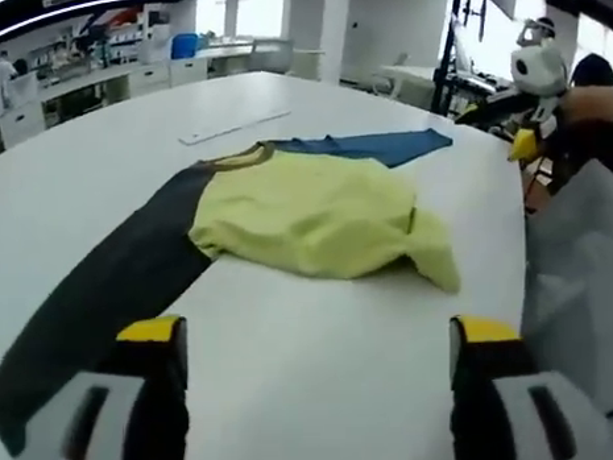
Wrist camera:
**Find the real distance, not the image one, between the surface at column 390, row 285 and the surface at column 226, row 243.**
They're about 169 mm apart.

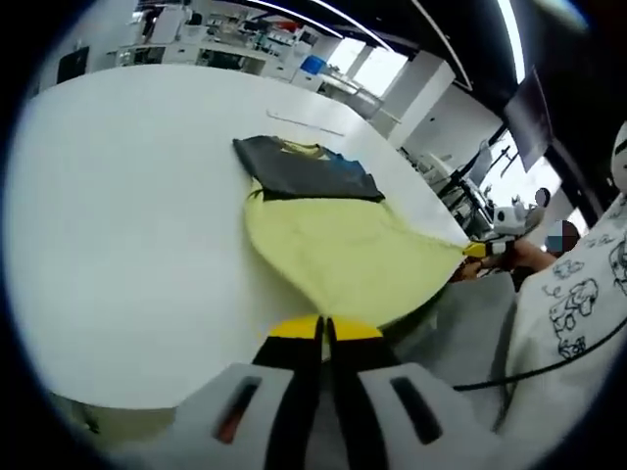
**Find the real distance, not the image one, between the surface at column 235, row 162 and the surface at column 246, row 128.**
They're about 151 mm apart.

